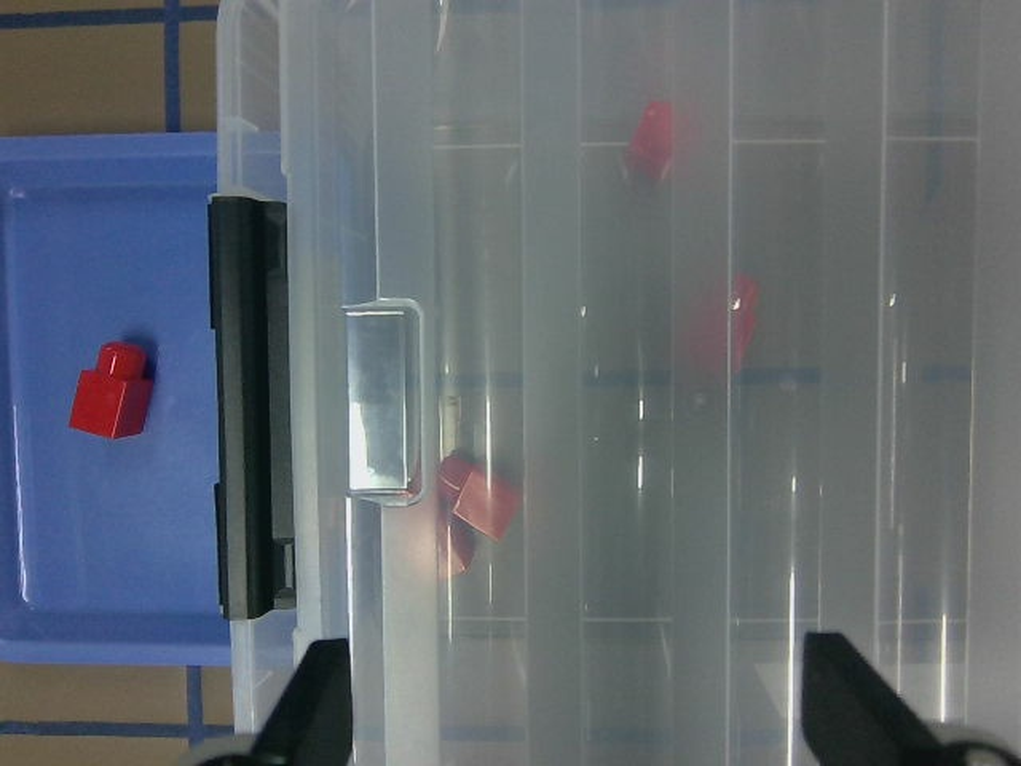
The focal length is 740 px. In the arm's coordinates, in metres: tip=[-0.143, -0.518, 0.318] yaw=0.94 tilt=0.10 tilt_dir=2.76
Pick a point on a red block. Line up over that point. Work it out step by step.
Red block: at (112, 398)
Where the gripper would land: (551, 469)
Offset right in the image: about -0.268 m
Offset up in the image: about 0.051 m
Image right, in the arm's axes = (cos(yaw), sin(yaw)) = (cos(0.94), sin(0.94)) = (0.590, 0.808)
Image up, in the arm's axes = (-sin(yaw), cos(yaw)) = (-0.808, 0.590)
Move = offset right * image right + offset up * image up = -0.268 * (0.590, 0.808) + 0.051 * (-0.808, 0.590) = (-0.199, -0.186) m
Target = tip + move = (-0.143, -0.518) + (-0.199, -0.186) = (-0.342, -0.704) m
Distance to move = sqrt((-0.199)^2 + (-0.186)^2) = 0.272 m
Lined up to begin with (within 0.02 m)? 0.272 >= 0.02, so no
